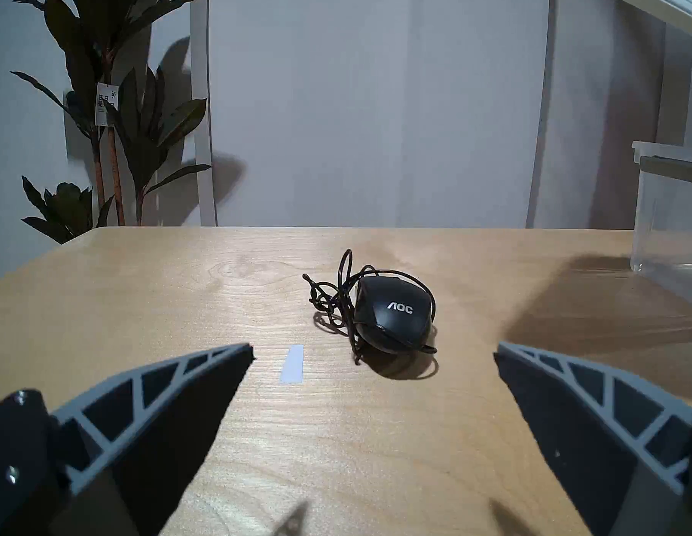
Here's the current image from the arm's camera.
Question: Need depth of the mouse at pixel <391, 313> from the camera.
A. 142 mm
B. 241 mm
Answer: B

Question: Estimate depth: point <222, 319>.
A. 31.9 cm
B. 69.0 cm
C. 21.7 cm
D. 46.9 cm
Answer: A

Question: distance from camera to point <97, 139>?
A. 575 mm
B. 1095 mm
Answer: B

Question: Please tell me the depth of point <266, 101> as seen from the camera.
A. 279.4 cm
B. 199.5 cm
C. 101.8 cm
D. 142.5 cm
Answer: D

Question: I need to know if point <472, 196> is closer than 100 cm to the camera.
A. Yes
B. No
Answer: B

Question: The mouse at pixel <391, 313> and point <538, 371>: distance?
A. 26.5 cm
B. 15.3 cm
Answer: B

